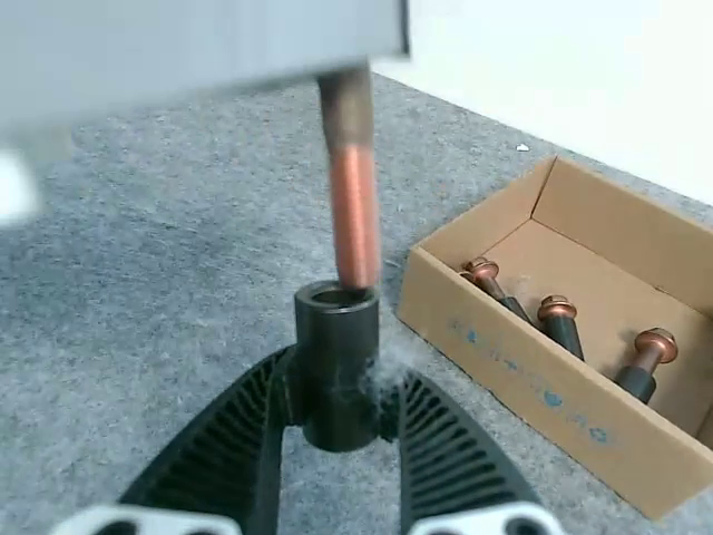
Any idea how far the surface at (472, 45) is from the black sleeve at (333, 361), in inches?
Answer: 16.7 inches
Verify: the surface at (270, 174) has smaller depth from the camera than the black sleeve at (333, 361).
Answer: no
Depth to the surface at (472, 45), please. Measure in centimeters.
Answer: 45.1 centimeters
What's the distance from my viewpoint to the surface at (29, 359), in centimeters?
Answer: 23.7 centimeters
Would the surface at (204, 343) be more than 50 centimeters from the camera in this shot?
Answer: no
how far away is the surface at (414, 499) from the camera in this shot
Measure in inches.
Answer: 3.2 inches
